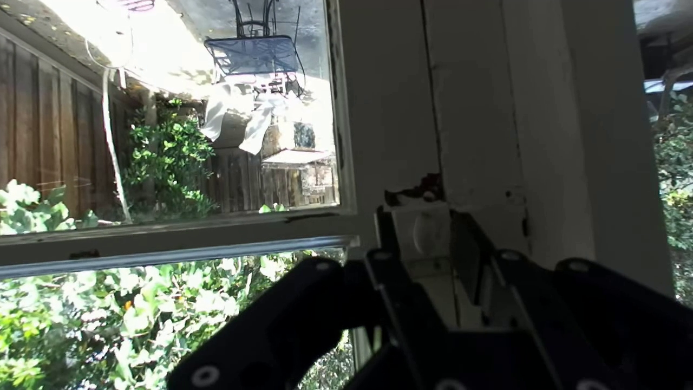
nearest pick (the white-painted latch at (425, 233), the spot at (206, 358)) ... spot at (206, 358)
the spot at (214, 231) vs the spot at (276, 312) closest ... spot at (276, 312)
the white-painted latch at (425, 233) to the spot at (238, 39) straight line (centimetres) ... 361.1
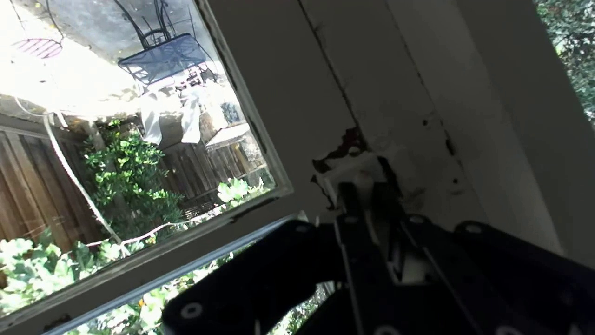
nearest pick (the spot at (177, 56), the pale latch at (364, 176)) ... pale latch at (364, 176)
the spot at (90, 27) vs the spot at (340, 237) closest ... spot at (340, 237)
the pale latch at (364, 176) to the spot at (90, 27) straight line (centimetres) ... 387.7
